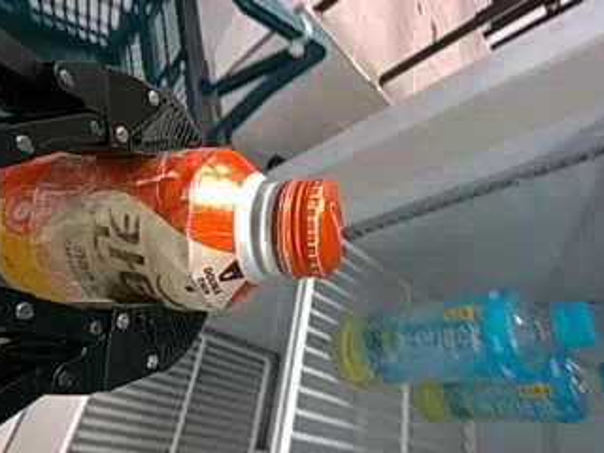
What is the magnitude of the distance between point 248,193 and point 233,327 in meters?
0.709

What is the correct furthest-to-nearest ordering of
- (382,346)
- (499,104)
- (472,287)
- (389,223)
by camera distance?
(472,287) → (389,223) → (382,346) → (499,104)

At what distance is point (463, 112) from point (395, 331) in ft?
0.585

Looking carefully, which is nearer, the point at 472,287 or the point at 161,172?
the point at 161,172

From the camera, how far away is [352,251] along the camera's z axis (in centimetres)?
45.2

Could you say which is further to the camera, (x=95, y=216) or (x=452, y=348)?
(x=452, y=348)

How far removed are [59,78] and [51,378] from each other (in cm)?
8.2

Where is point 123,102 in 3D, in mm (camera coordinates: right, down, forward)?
(-59, -41, 141)

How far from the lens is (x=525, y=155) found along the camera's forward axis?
0.303m

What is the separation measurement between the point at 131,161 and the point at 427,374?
269 millimetres

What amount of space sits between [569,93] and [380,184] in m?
0.160

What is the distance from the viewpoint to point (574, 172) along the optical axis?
30.9 cm

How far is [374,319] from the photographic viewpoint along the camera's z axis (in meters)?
0.353

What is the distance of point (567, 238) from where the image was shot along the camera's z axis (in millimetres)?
384

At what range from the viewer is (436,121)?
302 mm

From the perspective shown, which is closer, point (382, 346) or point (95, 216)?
point (95, 216)

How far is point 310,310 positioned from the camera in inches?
14.78

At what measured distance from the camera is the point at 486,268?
460 mm

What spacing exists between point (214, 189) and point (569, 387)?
372 mm

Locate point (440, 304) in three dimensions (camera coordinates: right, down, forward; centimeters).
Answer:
(11.0, 6.2, 31.6)

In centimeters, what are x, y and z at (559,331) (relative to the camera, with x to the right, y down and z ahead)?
(17.4, 7.1, 26.1)

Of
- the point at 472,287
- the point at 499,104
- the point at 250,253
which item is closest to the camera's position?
the point at 250,253

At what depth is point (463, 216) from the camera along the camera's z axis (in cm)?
38.4
